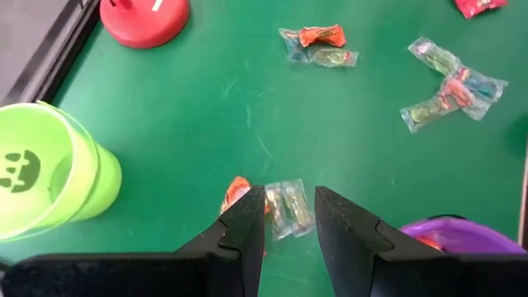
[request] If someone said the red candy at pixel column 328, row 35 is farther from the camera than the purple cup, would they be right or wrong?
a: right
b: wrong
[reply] a
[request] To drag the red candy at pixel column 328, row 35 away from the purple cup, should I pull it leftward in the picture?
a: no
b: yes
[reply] b
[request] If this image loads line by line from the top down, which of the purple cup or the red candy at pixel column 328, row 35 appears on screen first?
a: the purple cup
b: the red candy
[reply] b
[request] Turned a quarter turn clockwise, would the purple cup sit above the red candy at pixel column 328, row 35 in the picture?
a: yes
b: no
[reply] b
